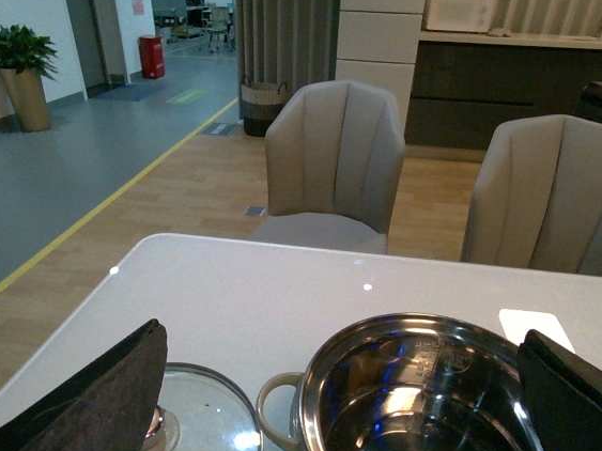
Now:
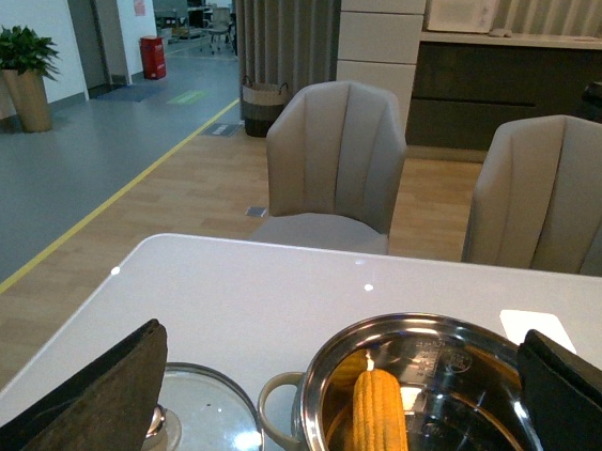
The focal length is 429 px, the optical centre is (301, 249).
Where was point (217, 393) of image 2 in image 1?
[216, 393]
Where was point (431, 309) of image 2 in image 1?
[430, 309]
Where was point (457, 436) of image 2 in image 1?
[456, 436]
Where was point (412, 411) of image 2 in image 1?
[411, 412]
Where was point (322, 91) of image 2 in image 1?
[321, 90]
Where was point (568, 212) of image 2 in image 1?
[567, 211]
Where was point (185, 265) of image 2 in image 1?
[184, 265]
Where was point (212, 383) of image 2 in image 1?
[210, 383]
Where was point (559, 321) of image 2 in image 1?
[558, 320]
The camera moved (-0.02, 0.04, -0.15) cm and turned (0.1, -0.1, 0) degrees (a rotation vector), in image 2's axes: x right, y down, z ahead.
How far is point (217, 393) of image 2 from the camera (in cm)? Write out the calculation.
In image 1: (216, 393)
Lens distortion: small
With the camera's turn undone = (216, 393) rotated by (-0.1, 0.1, 0) degrees = (217, 394)
Parallax in y = 394 - 393 = 1 px, too small to triangulate
Depth by eye ≈ 51.3 cm
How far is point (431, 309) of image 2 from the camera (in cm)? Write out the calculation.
In image 1: (430, 309)
Lens distortion: small
With the camera's turn undone = (430, 309) rotated by (-0.1, 0.1, 0) degrees = (431, 310)
Parallax in y = 310 - 309 = 1 px, too small to triangulate
Depth by eye ≈ 68.4 cm
